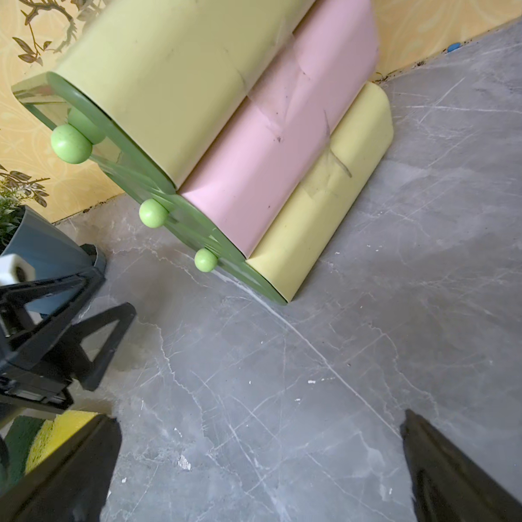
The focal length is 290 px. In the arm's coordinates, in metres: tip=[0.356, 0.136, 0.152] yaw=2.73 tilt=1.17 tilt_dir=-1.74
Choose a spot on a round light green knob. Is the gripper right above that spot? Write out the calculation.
Round light green knob: pixel (69, 144)
Spot straight below the gripper: (358, 466)
Error right in the picture ≈ -0.110 m
Error up in the picture ≈ 0.158 m
Picture right, in the arm's axes = (cos(yaw), sin(yaw)) = (cos(2.73), sin(2.73)) = (-0.916, 0.400)
Picture up, in the arm's axes = (-sin(yaw), cos(yaw)) = (-0.400, -0.916)
Move = error right · picture right + error up · picture up = -0.110 · (-0.916, 0.400) + 0.158 · (-0.400, -0.916) = (0.038, -0.189) m
Target = tip + move = (0.356, 0.136) + (0.038, -0.189) = (0.394, -0.053) m
Length of the move = √(0.038² + (-0.189)²) = 0.193 m
Lined up (within 0.02 m)? 0.193 ≥ 0.02, so no
